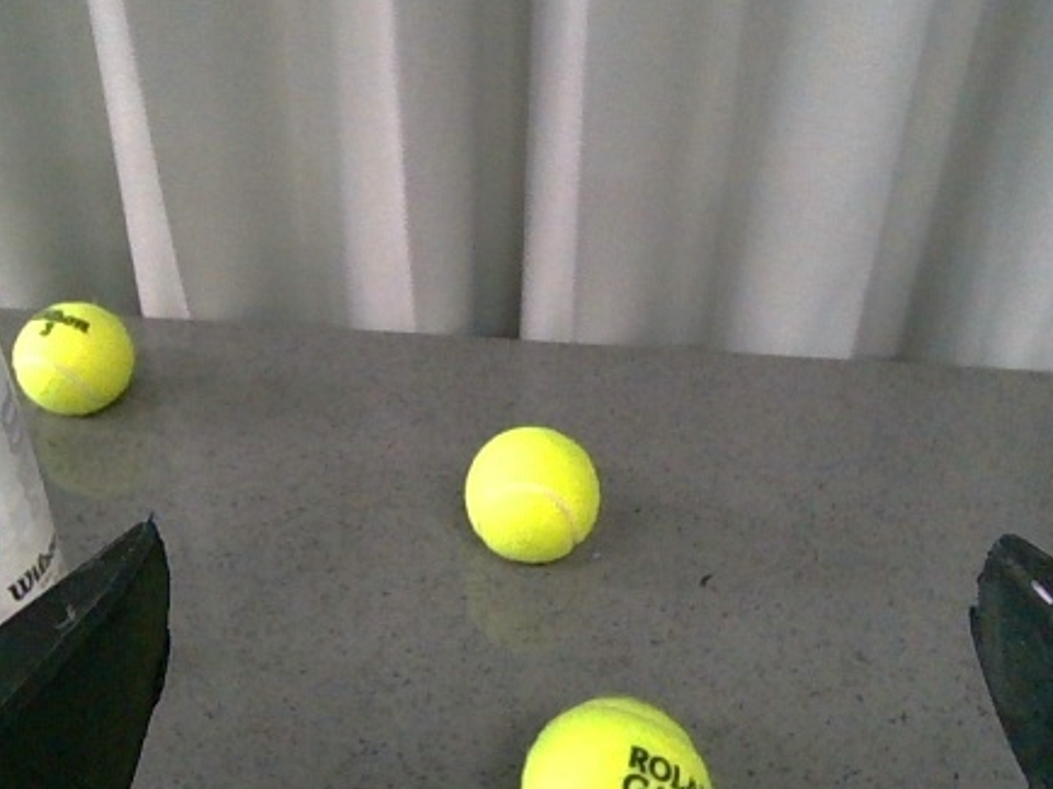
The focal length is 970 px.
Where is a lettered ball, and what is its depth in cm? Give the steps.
Location: (74, 353)
Edges: (74, 302), (74, 413)
Span in pixels = 413 - 302 = 111 px
True span ≈ 6.8 cm
Depth = focal length · true span / span in pixels = 970 · 6.8 / 111 = 59.4 cm
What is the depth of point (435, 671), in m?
0.435
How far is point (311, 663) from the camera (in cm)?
43.7
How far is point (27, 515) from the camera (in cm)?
33.5
